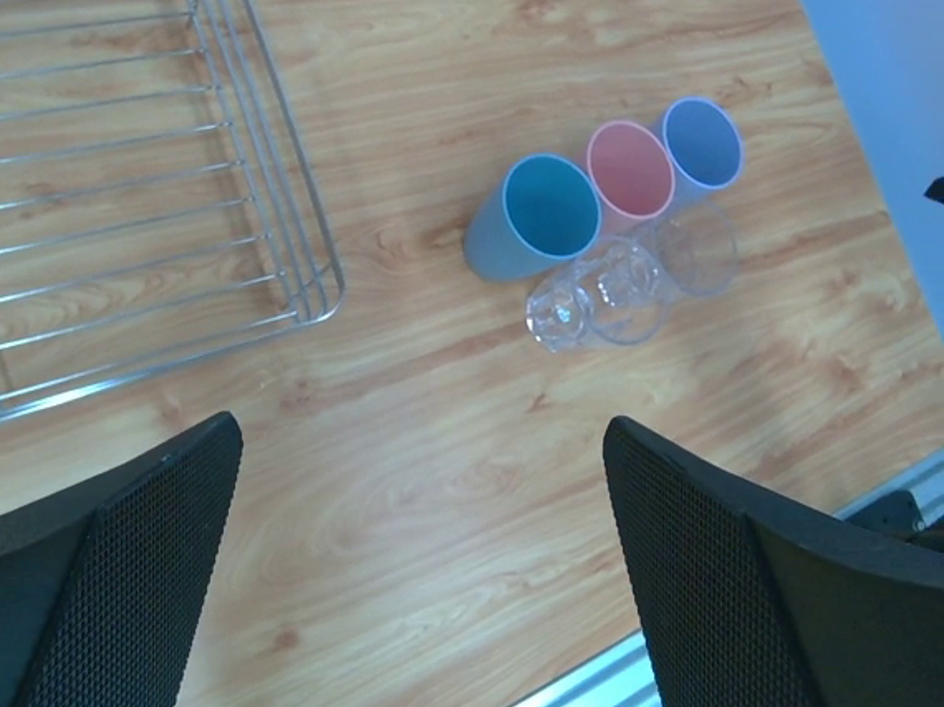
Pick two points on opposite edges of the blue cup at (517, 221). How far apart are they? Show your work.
True span ≈ 10.7 cm
Edge pixels: (464, 246), (592, 188)
Span in pixels = √((592 - 464)² + (246 - 188)²) = 141 px
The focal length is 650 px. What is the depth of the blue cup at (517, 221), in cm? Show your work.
Distance from the camera = focal length · true span / span in pixels = 650 · 10.7 / 141 = 49.3 cm
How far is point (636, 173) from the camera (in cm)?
51.5
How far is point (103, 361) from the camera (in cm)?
43.6
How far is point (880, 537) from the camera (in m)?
0.082
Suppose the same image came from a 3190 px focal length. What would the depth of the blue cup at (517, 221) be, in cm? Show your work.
Distance from the camera = focal length · true span / span in pixels = 3190 · 10.7 / 141 = 242.1 cm
